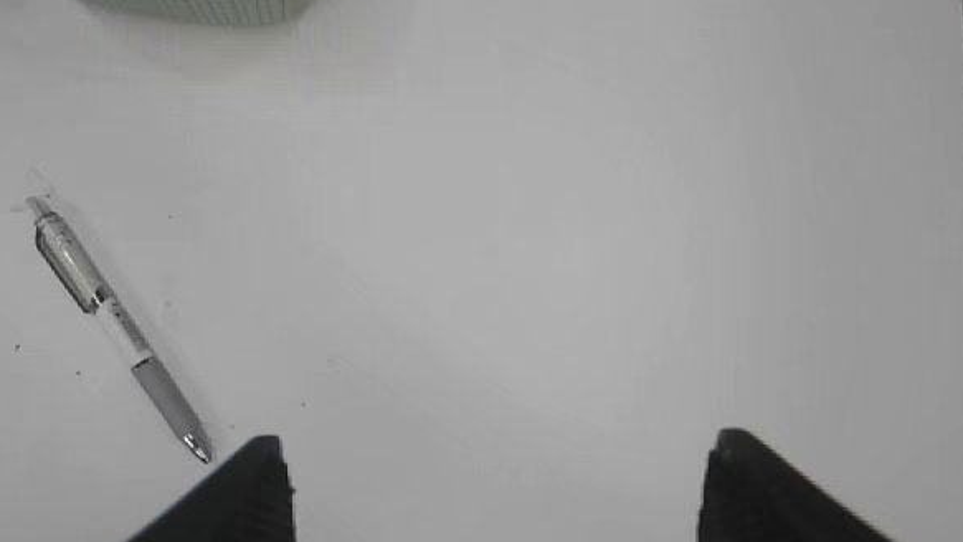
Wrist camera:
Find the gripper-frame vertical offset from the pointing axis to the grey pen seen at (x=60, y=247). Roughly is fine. The up/down move of the end effector in its own frame that lines it up with the grey pen seen at (x=60, y=247) is 7 centimetres down.
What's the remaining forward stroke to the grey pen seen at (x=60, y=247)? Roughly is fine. Along where the gripper points, the separation between its tips and the grey pen seen at (x=60, y=247) is 26 centimetres.
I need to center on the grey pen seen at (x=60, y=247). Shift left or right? In this image, the grey pen seen at (x=60, y=247) sits on the gripper's left.
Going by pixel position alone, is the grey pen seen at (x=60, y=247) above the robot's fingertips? Yes.
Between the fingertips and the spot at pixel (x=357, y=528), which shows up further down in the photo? The spot at pixel (x=357, y=528) is further down in the photo.
